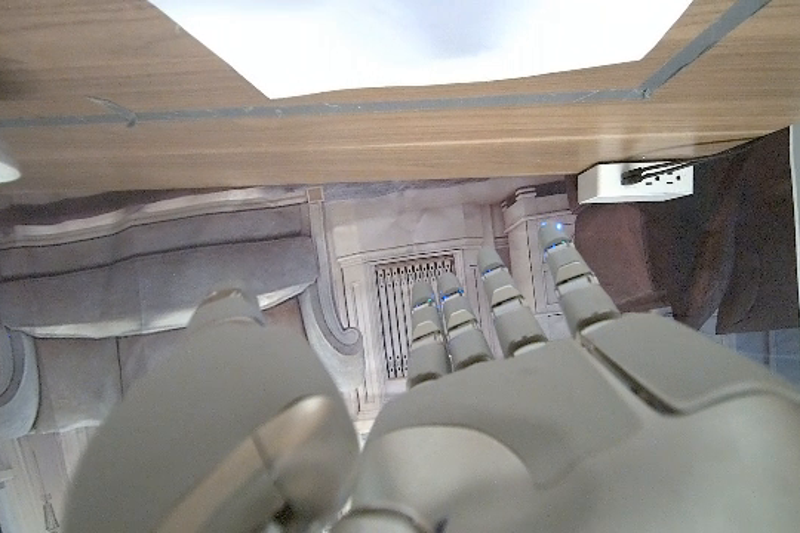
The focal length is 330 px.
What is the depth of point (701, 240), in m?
0.57
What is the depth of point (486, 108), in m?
0.30
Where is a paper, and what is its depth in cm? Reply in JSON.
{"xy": [307, 46], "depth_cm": 20.7}
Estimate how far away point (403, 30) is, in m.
0.19
